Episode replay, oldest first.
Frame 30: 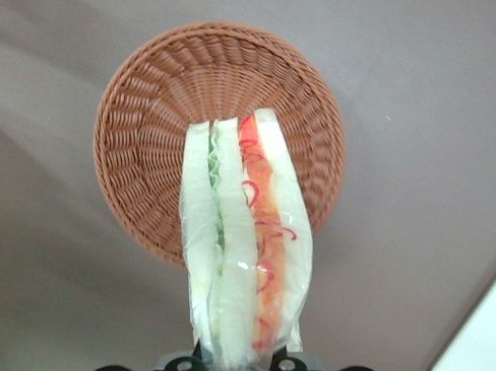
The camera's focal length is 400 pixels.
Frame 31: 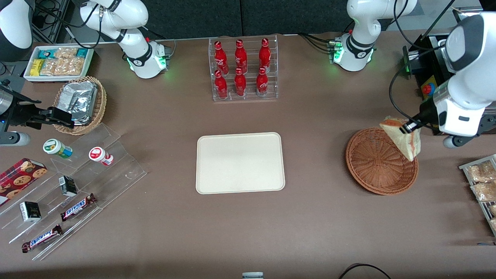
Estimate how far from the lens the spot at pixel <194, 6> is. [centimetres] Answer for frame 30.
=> 49.0 cm
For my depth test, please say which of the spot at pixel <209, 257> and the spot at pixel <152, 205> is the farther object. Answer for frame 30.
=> the spot at pixel <152, 205>
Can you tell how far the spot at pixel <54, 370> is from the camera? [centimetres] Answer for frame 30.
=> 59.7 cm
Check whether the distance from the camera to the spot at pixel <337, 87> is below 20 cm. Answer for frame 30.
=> no
